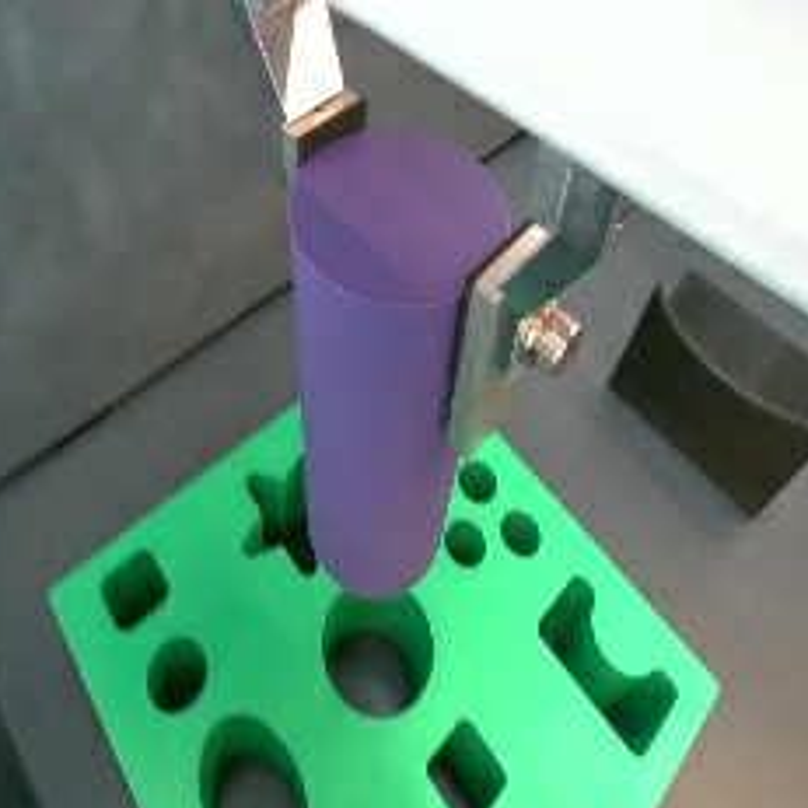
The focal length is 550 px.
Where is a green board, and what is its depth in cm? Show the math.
Pixel: (554, 715)
Endpoints: (71, 652), (687, 652)
Apparent size = 687 - 71 = 616 px
True size ≈ 29.2 cm
Distance = focal length * true size / apparent size = 550 * 29.2 / 616 = 26.1 cm
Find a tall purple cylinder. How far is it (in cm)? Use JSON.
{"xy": [386, 229], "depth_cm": 12.5}
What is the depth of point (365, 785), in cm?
22.9
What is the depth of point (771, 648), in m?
0.329
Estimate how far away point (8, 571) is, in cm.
31.1
